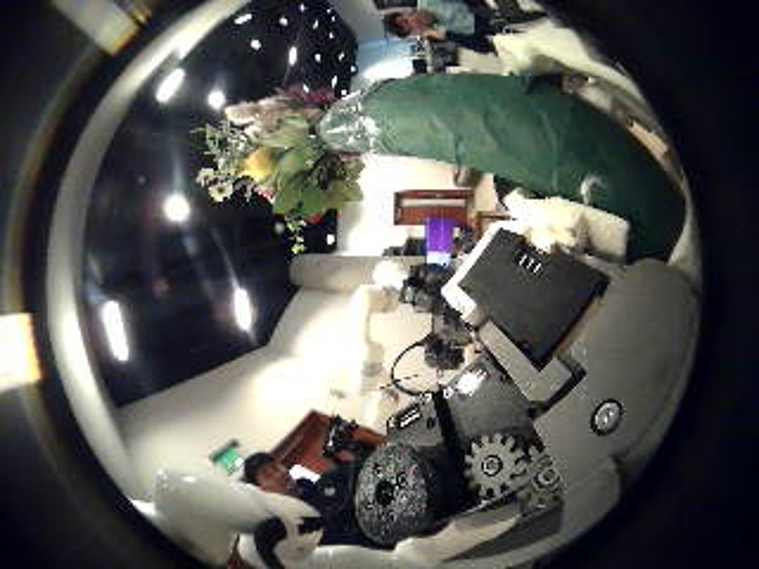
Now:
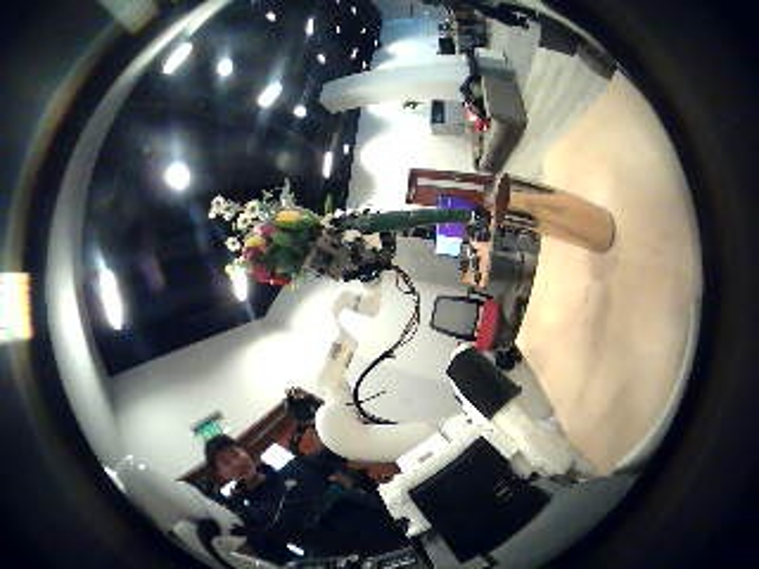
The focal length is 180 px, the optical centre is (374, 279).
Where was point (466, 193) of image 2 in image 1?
[450, 210]
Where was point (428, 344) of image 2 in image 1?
hidden
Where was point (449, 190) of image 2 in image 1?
[434, 209]
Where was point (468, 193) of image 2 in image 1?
[453, 209]
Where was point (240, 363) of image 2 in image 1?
[250, 391]
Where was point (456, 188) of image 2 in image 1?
[440, 205]
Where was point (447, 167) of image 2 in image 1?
[429, 187]
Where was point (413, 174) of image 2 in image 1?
[398, 196]
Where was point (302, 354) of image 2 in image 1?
[310, 377]
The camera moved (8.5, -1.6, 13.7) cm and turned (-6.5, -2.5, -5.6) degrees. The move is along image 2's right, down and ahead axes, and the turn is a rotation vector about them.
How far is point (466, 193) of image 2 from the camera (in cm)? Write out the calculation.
Same point in image 1: (450, 210)
Lens distortion: too large to triangulate
Depth by eye: about 300.7 cm
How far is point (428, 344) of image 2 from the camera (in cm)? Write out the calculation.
Same point in image 1: hidden, so can't triangulate
Depth by eye: about 201.9 cm
